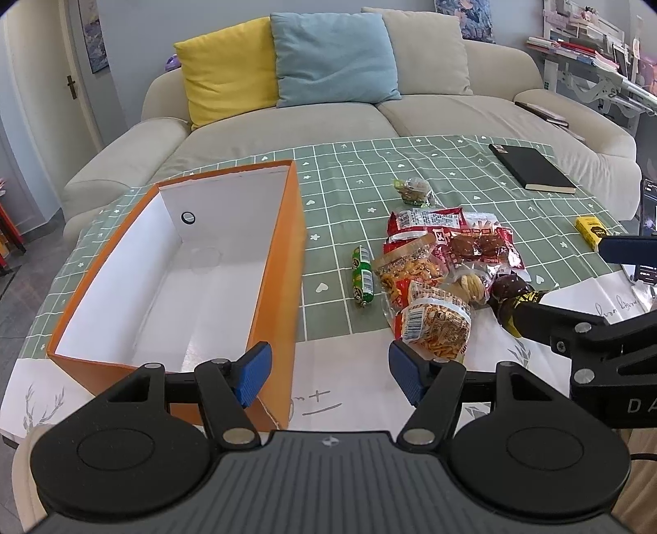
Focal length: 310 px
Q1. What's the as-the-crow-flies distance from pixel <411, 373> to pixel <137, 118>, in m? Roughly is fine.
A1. I'd say 1.78 m.

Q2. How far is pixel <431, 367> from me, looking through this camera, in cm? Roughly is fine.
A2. About 10 cm.

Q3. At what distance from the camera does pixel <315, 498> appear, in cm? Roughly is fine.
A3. It's 4 cm away.

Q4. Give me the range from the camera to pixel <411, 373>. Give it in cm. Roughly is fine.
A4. Looks like 11 cm.

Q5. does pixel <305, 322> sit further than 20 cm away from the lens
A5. yes

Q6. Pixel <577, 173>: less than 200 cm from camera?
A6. yes

